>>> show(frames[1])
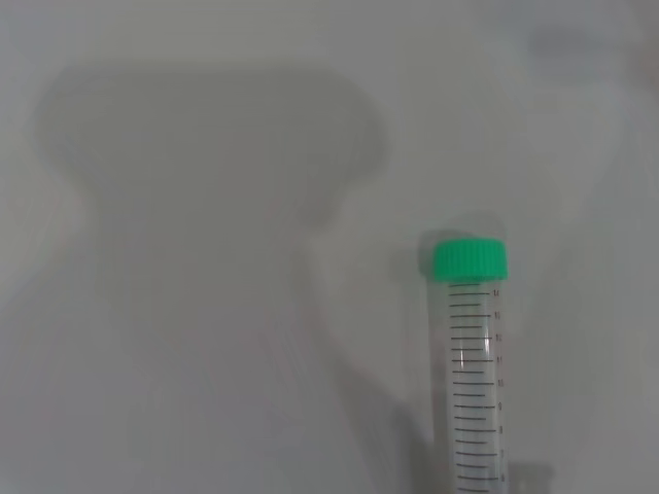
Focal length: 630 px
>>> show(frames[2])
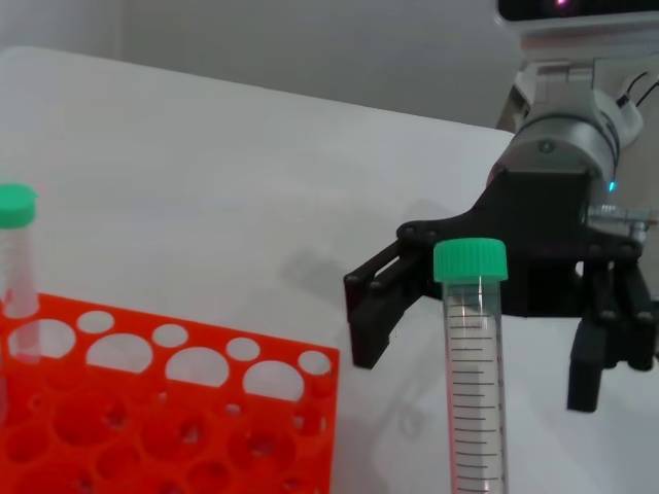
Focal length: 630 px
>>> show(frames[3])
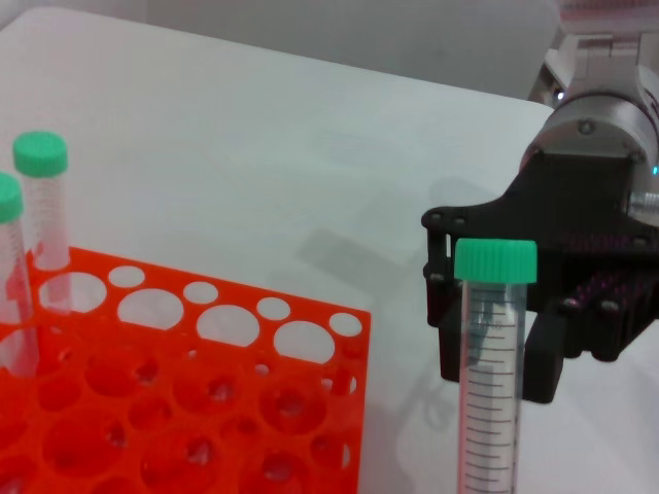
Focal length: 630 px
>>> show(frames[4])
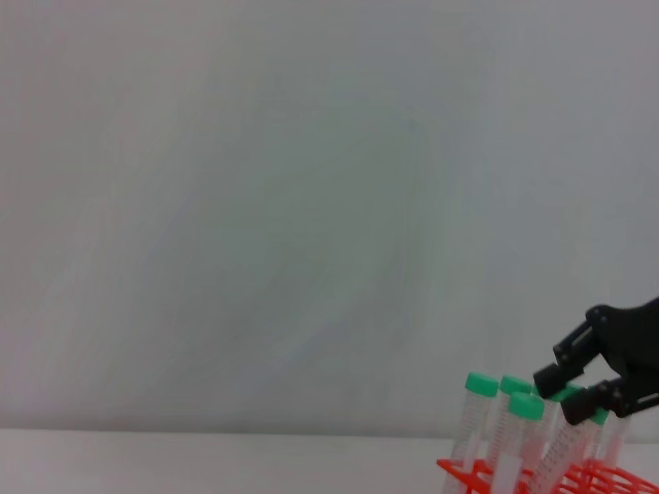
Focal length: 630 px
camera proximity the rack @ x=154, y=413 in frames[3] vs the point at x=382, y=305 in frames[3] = rack @ x=154, y=413 in frames[3]
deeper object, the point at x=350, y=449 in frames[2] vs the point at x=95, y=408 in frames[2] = point at x=350, y=449 in frames[2]
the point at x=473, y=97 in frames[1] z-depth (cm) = 23
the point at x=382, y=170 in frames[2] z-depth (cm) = 65
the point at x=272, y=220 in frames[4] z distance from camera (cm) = 57
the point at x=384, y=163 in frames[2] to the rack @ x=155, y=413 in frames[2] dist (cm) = 42
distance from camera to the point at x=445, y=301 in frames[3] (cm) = 27
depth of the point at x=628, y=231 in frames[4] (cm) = 74
